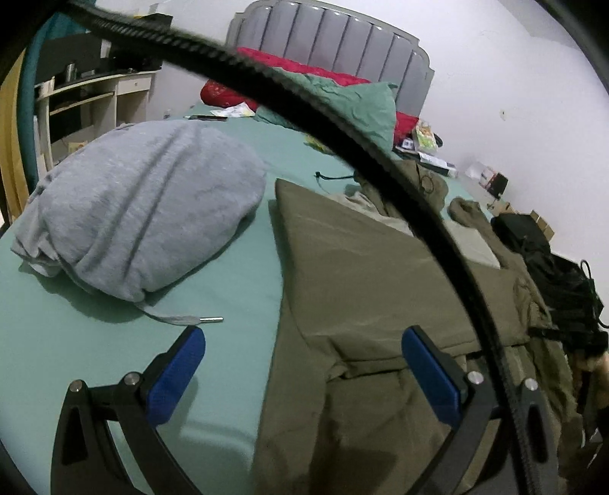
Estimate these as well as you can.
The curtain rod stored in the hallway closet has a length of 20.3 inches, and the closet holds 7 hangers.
Input: What's the distance to the grey hoodie at (140, 206) from the camera position (centimeters)?
Output: ~14.7 centimeters
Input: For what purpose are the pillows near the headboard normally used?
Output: Supporting the head during sleep
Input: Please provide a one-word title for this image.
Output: Bedroom
Input: Could you estimate how far the spot at pixel (313, 356) is from the camera (centimeters)?
Output: ~17.7 centimeters
Input: Can you estimate how far the spot at pixel (227, 307) is from the olive green jacket at (380, 274) (centimeters)?
Output: ~18.7 centimeters
Input: What's the camera's distance to the green bed at (235, 289) (centimeters)?
Output: ~23.2 centimeters
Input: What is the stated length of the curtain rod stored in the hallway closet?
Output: The curtain rod has a stated length of 20.3 inches.
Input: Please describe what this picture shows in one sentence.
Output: A gripper with two blue-padded fingers is positioned over a bed on which a bundled grey garment and an olive garment are lying, with pillows and a headboard in the background.
